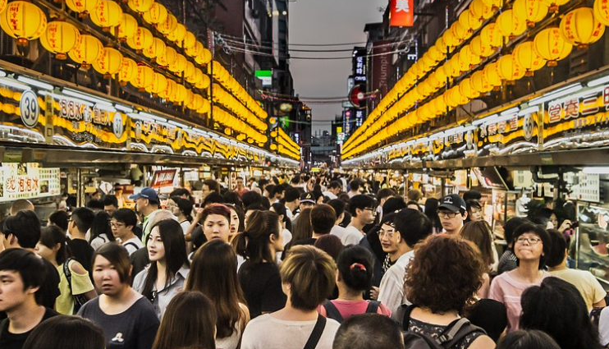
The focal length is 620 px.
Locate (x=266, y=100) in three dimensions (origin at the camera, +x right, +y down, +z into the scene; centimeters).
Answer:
(-419, -812, 6792)

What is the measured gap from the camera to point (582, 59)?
1591cm

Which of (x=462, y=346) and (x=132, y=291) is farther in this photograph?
(x=132, y=291)

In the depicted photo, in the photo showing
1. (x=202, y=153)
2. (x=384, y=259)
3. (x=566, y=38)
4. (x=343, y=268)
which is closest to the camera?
(x=343, y=268)

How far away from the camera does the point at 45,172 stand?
15.8 metres

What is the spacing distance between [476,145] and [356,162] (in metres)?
59.9

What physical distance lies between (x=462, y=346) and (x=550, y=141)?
8.74 meters

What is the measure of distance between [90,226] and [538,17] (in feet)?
27.0

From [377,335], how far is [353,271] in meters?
1.83

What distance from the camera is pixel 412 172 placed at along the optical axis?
3314 centimetres

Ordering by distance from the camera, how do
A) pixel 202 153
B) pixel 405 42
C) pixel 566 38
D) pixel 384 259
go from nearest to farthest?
pixel 384 259 → pixel 566 38 → pixel 202 153 → pixel 405 42

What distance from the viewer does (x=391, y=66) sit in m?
62.4

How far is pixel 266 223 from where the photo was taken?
6129 mm

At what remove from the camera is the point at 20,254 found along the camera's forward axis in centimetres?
433

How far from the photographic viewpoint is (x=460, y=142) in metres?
18.6

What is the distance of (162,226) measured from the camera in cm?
570

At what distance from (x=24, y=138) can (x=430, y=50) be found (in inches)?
496

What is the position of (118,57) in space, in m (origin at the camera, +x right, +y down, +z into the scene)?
(-3.89, -2.46, 12.92)

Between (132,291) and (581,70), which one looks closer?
(132,291)

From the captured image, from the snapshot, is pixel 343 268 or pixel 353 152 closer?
pixel 343 268

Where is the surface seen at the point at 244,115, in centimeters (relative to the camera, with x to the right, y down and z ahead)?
(-329, -324, 3384)

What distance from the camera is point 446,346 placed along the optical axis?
3.61 metres

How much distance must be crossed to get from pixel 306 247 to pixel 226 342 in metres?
0.98
